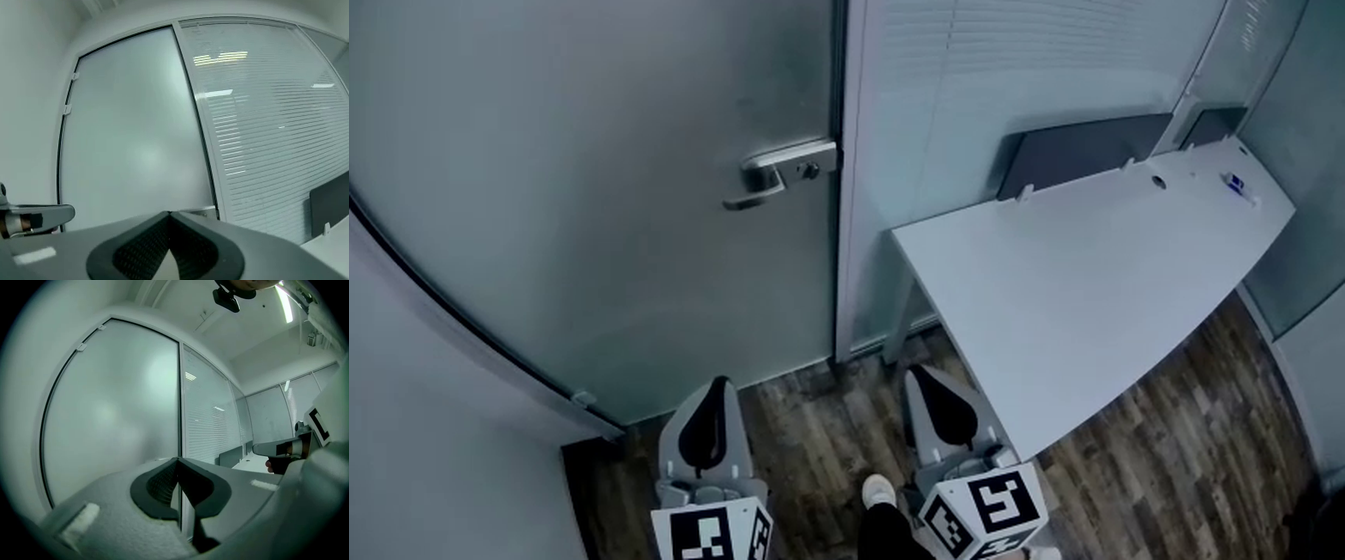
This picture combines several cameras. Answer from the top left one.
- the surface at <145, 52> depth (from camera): 80.3 centimeters
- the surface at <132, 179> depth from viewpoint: 55.7 centimeters
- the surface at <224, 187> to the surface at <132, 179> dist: 40.3 centimeters
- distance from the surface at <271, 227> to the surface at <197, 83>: 75.7 centimeters
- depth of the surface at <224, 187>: 47.7 centimeters
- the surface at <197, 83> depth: 64.2 centimeters
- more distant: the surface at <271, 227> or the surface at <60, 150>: the surface at <60, 150>
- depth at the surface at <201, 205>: 49.0 centimeters
